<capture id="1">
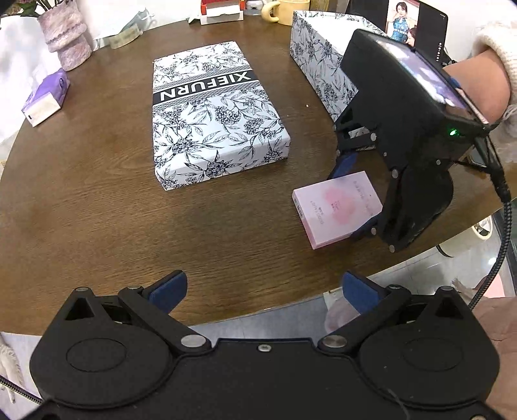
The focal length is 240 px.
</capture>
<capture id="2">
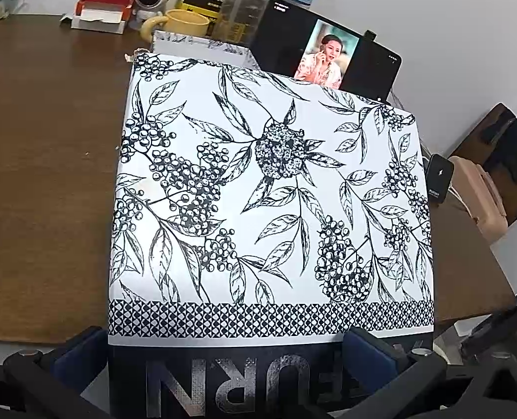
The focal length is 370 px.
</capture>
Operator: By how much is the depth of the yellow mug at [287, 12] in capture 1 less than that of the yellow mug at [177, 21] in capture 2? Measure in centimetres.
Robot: 20
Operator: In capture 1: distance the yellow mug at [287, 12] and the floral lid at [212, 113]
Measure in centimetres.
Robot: 43
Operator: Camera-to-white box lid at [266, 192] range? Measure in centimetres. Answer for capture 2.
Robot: 15
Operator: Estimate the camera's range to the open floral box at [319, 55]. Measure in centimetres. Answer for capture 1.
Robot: 29
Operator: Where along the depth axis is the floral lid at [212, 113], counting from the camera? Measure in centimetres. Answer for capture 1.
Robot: 28
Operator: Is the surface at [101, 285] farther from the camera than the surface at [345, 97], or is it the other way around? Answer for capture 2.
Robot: surface at [101, 285]
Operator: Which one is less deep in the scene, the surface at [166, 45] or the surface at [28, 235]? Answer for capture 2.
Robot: surface at [28, 235]
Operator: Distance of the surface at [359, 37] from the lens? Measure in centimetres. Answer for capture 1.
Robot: 10
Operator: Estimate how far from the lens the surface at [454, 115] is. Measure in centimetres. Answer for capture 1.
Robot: 8
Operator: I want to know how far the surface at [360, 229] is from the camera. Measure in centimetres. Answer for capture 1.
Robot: 23
